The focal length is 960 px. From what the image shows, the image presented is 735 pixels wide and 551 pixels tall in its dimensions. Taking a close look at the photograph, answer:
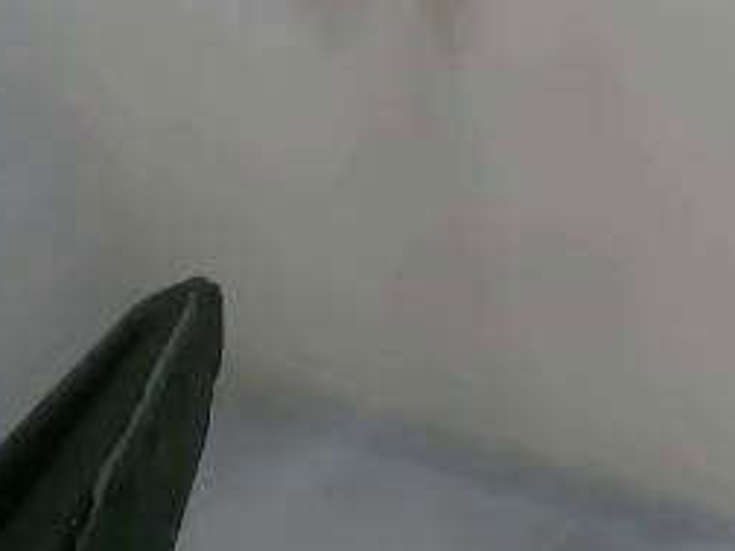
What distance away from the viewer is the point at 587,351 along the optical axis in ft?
2.304

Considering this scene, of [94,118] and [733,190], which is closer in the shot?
[733,190]

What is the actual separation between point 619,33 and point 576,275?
19.5 cm

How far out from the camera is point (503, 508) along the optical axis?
0.869 metres

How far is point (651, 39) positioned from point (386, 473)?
55.9 centimetres

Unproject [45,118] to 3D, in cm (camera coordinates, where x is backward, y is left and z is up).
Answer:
(-81.4, 25.0, 12.3)

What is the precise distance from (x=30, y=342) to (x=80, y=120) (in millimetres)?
248

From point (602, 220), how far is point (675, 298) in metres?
0.078

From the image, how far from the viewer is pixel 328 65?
2.024 feet

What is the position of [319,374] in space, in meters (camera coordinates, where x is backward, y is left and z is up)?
(-0.924, 0.043, -0.094)

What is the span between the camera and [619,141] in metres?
0.551

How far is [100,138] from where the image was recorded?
796 mm

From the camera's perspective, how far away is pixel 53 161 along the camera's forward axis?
33.67 inches

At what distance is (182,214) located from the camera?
0.823 metres

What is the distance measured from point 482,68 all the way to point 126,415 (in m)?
0.491

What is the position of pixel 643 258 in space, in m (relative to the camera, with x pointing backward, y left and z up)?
(-0.604, -0.179, 0.012)

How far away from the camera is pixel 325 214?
0.729 m

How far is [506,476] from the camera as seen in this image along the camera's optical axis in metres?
0.894

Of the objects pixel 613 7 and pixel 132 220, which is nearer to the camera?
pixel 613 7

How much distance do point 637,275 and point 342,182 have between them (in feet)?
0.712

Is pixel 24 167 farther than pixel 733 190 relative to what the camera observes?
Yes
